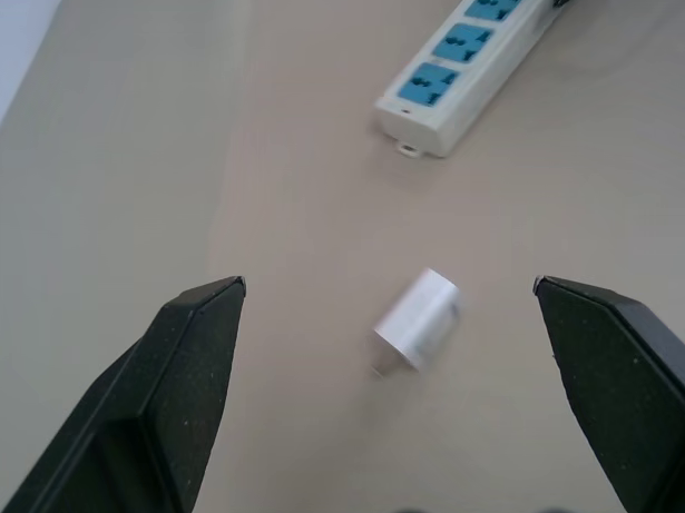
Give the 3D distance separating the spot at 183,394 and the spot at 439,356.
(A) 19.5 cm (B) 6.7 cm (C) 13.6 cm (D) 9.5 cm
(A) 19.5 cm

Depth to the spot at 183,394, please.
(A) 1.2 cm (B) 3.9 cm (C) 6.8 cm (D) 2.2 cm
(C) 6.8 cm

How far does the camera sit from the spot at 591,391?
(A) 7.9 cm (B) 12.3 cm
(A) 7.9 cm

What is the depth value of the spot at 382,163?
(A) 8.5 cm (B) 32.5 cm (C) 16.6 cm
(B) 32.5 cm

